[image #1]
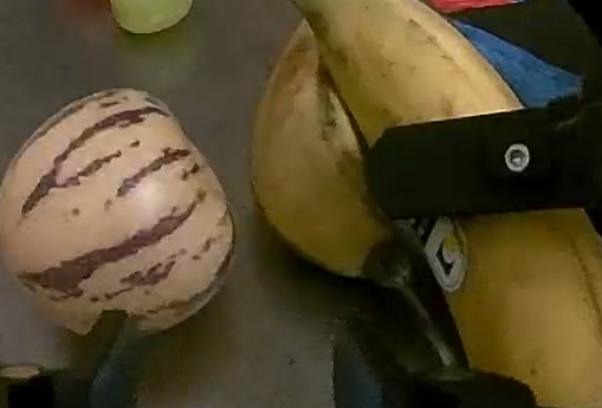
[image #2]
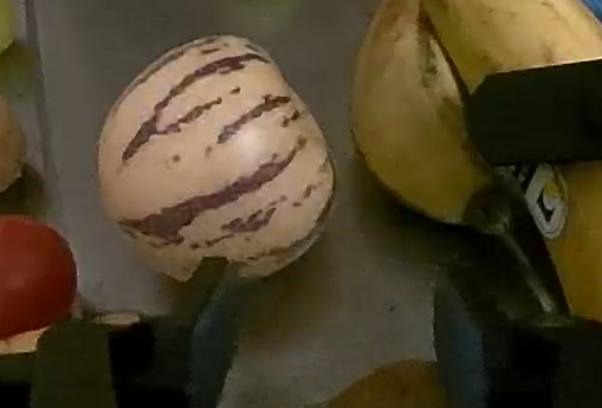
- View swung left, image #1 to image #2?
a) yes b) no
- a
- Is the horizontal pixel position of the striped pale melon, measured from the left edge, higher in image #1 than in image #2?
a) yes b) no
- b
